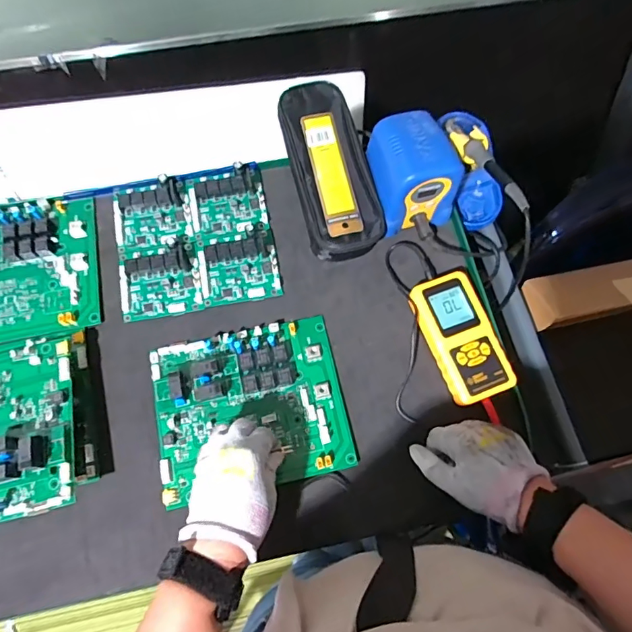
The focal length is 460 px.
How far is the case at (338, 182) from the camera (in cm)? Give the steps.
Opposite edges: (310, 83), (354, 258)
Actual span ≈ 22.7 cm
Span in the image = √((354 - 310)² + (258 - 83)²) = 180 px
Distance from the camera = focal length · actual span / span in the image = 460 · 22.7 / 180 = 58.0 cm
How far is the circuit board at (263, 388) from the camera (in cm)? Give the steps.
Opposite edges: (157, 432), (341, 388)
Actual span ≈ 20.5 cm
Span in the image = √((341 - 157)² + (432 - 388)²) = 189 px
Distance from the camera = focal length · actual span / span in the image = 460 · 20.5 / 189 = 49.9 cm
